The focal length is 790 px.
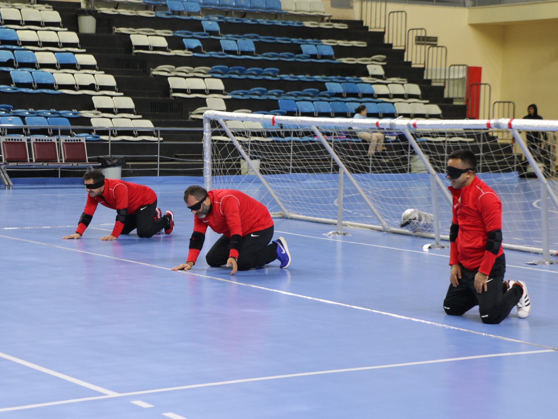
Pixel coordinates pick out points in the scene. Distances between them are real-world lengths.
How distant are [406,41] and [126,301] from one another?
24.1 metres

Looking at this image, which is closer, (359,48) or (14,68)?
(14,68)

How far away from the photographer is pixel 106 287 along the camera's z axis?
717 centimetres

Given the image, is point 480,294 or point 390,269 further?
point 390,269

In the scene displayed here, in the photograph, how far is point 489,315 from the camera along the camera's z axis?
608cm

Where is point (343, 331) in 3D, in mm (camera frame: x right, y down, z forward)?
(464, 881, 5766)

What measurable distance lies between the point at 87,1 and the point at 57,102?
542cm

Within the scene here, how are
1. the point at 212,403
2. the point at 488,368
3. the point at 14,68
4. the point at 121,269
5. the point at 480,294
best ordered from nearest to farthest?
the point at 212,403 < the point at 488,368 < the point at 480,294 < the point at 121,269 < the point at 14,68

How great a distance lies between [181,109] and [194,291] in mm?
15847

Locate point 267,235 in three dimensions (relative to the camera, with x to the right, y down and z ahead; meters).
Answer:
(-0.12, 0.27, 8.30)

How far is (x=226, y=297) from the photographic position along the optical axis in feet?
22.6

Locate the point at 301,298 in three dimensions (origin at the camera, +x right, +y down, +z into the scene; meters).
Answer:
(0.20, 0.78, 6.96)

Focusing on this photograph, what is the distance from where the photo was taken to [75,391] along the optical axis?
4217 mm

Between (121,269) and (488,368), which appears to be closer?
(488,368)

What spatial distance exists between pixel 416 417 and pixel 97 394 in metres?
1.65

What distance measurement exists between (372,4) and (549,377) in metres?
26.2

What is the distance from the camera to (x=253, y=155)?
20.4 m

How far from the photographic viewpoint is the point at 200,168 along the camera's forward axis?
21063 millimetres

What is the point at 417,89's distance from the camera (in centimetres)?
2700

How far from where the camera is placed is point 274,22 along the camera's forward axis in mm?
26626

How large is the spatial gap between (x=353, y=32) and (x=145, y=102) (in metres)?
9.42

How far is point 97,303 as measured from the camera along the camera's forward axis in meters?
6.48

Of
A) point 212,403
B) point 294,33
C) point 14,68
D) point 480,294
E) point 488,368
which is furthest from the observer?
point 294,33
